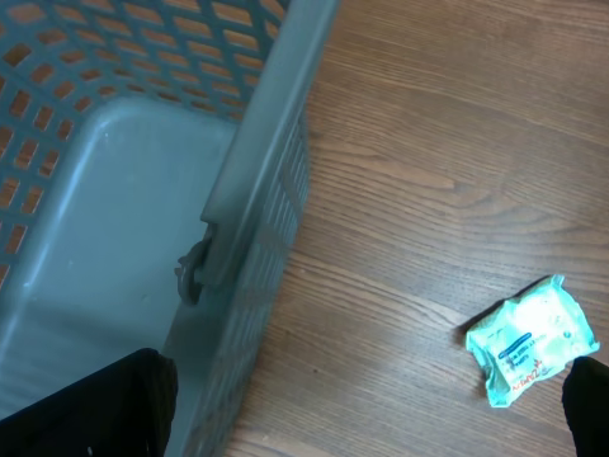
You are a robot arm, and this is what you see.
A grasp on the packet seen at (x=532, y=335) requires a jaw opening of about 7 cm.
